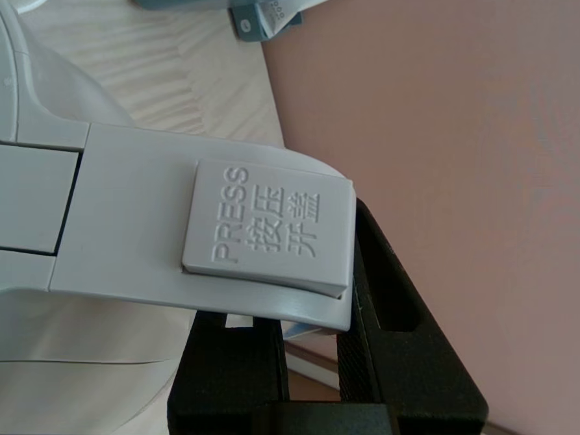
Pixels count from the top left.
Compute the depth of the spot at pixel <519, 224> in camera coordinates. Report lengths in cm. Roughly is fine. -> Roughly 49 centimetres from the viewpoint.
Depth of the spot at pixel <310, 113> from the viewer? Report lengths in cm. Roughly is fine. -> Looks like 53 centimetres.
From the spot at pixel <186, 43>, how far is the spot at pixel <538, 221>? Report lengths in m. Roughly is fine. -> Just about 0.42 metres.
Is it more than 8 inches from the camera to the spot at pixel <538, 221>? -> Yes.
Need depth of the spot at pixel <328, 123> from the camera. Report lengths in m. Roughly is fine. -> About 0.53 metres from the camera.
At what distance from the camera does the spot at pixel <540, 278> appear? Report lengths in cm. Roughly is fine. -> Roughly 52 centimetres from the viewpoint.
